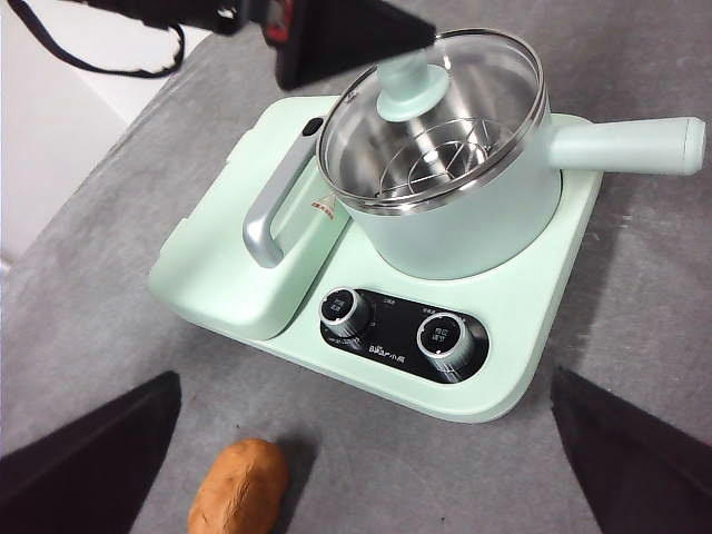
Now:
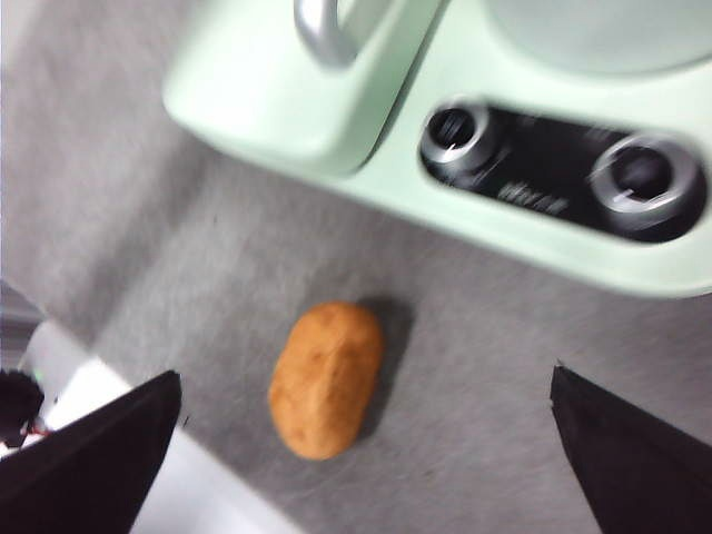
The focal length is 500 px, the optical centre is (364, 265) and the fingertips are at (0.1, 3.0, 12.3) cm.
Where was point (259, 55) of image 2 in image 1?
[221, 255]
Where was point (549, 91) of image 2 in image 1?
[400, 284]
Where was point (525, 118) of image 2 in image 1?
[384, 300]
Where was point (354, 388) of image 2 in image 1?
[259, 509]
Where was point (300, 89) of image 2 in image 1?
[244, 278]
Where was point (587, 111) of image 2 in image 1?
[423, 297]
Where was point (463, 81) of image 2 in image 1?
[349, 276]
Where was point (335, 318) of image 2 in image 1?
[249, 448]
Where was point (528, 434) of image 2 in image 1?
out of view
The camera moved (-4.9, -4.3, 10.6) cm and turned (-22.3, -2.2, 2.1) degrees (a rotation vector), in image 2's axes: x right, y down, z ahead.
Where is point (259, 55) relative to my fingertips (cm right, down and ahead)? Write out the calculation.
In image 1: (221, 255)
Lens distortion: small
Without the rotation = (221, 255) rotated by (22.3, 2.2, -2.1) degrees = (226, 55)
Disparity in x = 226 - 259 = -33 px
Pixels from centre = 226 - 364 = -138 px
Depth = (focal length × move right - pixels from centre × move ahead) / disparity = (500 × (-4.9) - (-138) × 10.6) / (-33) = (-2450 - (-1462.8)) / (-33) = -987.2 / (-33) = 29.9 cm
Right of the camera = (x - centre x) × depth / focal length = (259 - 364) × 29.9 / 500 = -6.3 cm
Down from the camera = (y - centre y) × depth / focal length = (55 - 265) × 29.9 / 500 = -12.6 cm
Offset = (right, down, depth) - fingertips = (-6.3, -12.6, 29.9) - (0.1, 3.0, 12.3) = (-6.4, -15.6, 17.6) cm
Between the fingers? no
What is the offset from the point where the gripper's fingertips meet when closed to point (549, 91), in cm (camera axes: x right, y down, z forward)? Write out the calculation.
In image 1: (400, 284)
Lens distortion: small
Without the rotation = (400, 284) rotated by (22.3, 2.2, -2.1) degrees = (420, 80)
Disparity in x = 420 - 549 = -129 px
Pixels from centre = 420 - 364 = 56 px
Depth = (focal length × move right - pixels from centre × move ahead) / disparity = (500 × (-4.9) - 56 × 10.6) / (-129) = (-2450 - 593.6) / (-129) = -3043.6 / (-129) = 23.6 cm
Right of the camera ≈ 8.6 cm
Down from the camera ≈ -8.1 cm
Offset = (right, down, depth) - fingertips = (8.6, -8.1, 23.6) - (0.1, 3.0, 12.3) = (8.5, -11.1, 11.3) cm
Between the fingers? no
